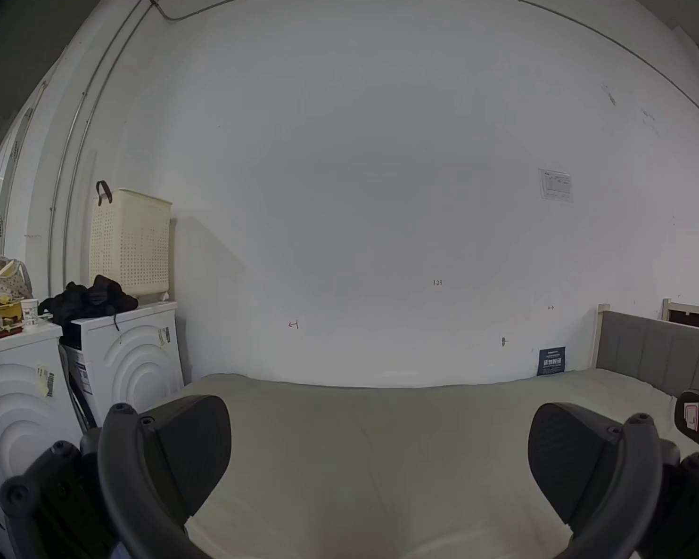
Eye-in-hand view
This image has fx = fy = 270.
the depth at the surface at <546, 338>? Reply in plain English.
Its depth is about 104.9 centimetres.
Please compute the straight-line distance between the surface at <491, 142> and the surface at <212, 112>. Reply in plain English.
approx 151.5 centimetres
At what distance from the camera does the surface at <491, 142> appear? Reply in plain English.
The camera is 105.2 centimetres from the surface at <491, 142>.
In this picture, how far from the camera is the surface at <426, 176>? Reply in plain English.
110.1 centimetres or so.
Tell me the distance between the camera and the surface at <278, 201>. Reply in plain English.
Looks like 118.5 centimetres.
